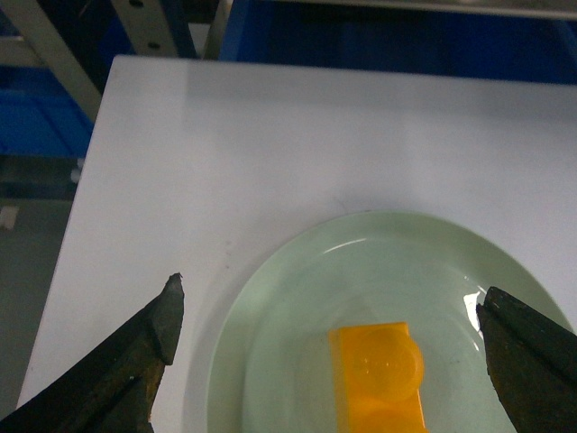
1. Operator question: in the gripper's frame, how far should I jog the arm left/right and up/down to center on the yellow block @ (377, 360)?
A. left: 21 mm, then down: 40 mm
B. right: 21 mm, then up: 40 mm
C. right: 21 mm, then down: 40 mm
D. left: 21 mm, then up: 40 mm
C
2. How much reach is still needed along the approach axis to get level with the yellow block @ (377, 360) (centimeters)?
1.3 cm
